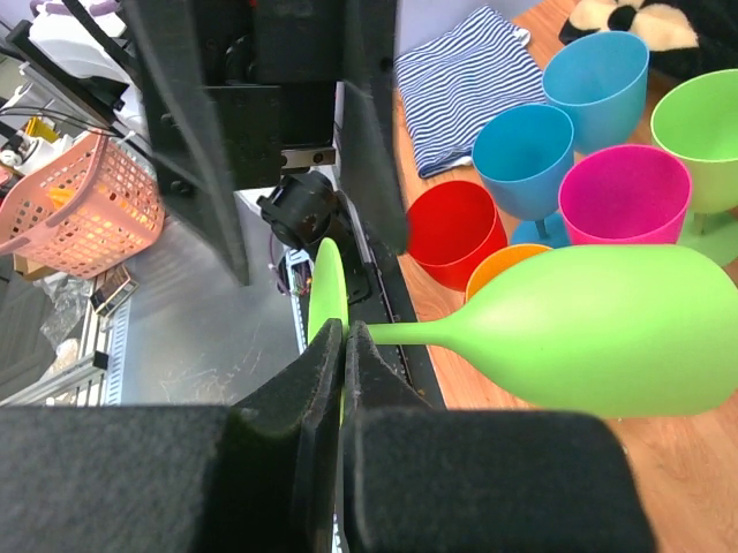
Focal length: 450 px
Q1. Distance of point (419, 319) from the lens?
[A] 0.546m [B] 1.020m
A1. [A] 0.546m

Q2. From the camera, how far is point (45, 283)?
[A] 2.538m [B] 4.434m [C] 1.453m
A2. [A] 2.538m

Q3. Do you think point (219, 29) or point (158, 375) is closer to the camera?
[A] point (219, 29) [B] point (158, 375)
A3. [A] point (219, 29)

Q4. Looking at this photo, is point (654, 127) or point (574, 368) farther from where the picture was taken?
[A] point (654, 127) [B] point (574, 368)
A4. [A] point (654, 127)

